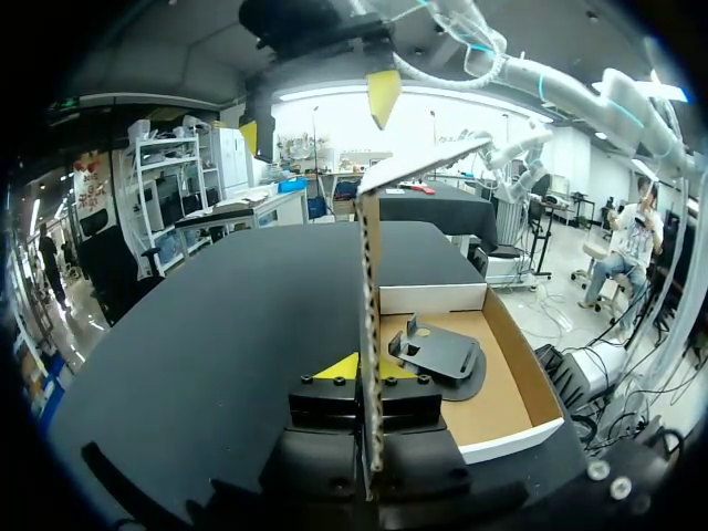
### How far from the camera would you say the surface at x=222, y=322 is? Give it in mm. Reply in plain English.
From the viewpoint of this photo, the surface at x=222, y=322 is 290 millimeters away.

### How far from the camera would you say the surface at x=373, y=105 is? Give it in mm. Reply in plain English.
From the viewpoint of this photo, the surface at x=373, y=105 is 121 millimeters away.

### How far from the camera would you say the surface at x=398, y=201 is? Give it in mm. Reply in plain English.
From the viewpoint of this photo, the surface at x=398, y=201 is 1090 millimeters away.

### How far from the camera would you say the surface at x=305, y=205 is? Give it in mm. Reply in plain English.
From the viewpoint of this photo, the surface at x=305, y=205 is 2239 millimeters away.

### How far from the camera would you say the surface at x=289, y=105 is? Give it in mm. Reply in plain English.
From the viewpoint of this photo, the surface at x=289, y=105 is 3651 millimeters away.

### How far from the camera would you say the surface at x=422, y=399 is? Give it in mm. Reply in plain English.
From the viewpoint of this photo, the surface at x=422, y=399 is 68 millimeters away.

